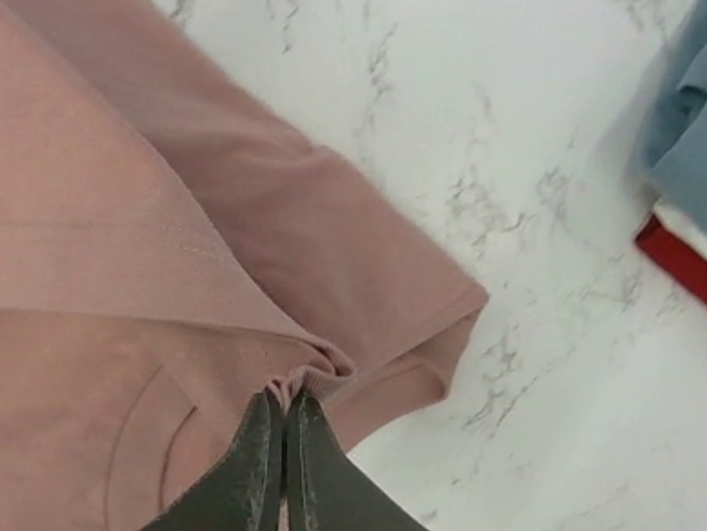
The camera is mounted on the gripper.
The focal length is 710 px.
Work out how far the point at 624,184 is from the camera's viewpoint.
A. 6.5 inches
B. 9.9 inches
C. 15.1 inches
C

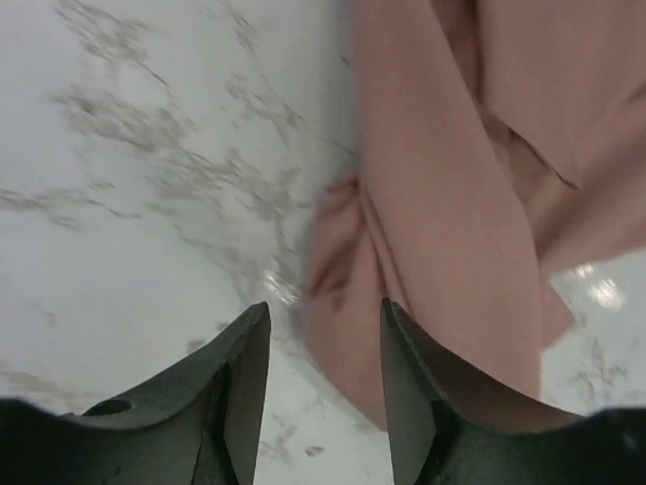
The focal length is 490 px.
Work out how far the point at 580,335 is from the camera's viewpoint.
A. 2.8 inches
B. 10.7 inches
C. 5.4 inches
B

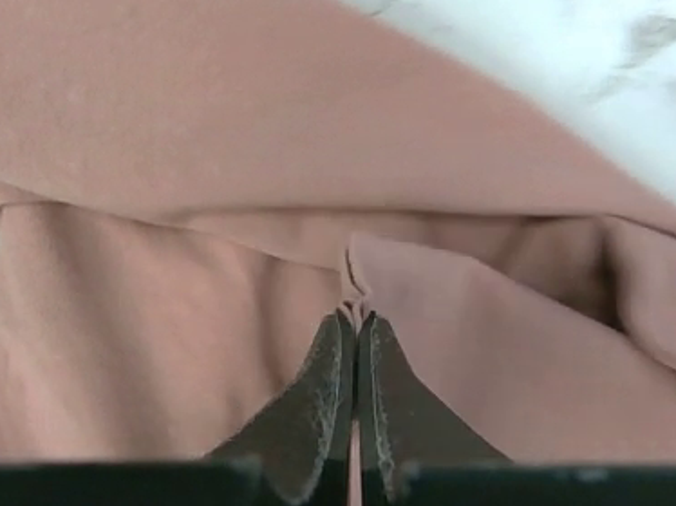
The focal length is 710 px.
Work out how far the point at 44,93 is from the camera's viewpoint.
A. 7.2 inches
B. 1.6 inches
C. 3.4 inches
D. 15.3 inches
A

